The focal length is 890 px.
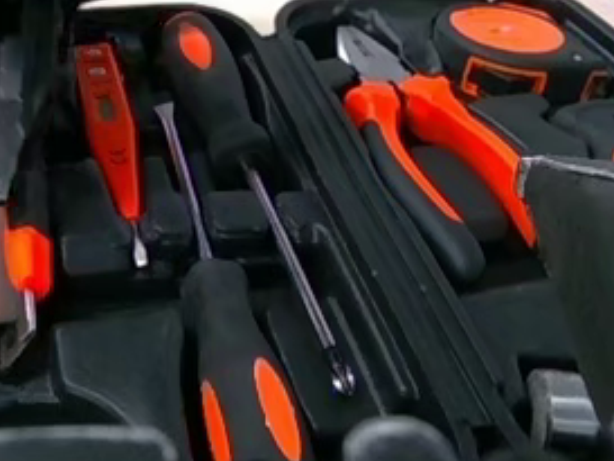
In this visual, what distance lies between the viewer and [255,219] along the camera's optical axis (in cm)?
27.8

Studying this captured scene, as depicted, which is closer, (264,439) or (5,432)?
(5,432)

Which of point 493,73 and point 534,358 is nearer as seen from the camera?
point 534,358

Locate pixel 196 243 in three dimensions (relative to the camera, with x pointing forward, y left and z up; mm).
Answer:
(275, 34, -4)

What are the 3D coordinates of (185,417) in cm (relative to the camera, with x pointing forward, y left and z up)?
(22.8, 3.1, -4.7)

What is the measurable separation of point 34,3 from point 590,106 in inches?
8.18

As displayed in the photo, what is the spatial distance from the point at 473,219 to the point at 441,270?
23 mm

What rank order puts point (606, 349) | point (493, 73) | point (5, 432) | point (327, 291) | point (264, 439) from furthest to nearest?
point (493, 73), point (327, 291), point (264, 439), point (606, 349), point (5, 432)

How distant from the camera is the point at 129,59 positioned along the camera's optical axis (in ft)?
1.12

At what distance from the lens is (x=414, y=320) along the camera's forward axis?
251 mm

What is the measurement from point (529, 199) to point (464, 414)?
0.14m

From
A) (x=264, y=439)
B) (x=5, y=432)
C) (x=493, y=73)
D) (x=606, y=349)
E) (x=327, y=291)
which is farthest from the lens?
(x=493, y=73)

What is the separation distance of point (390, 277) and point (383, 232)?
0.83 inches

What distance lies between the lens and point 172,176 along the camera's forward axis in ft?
0.98

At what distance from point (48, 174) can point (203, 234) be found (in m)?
0.06

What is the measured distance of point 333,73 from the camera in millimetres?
347

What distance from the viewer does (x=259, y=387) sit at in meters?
0.23

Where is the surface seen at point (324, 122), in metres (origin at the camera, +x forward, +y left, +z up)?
(0.317, -0.006, 0.039)

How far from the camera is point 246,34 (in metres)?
0.36

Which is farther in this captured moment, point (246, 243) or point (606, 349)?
point (246, 243)

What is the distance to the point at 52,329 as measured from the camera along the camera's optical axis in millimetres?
242

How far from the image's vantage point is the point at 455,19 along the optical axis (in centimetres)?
37.5

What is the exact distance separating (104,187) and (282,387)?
3.76 inches
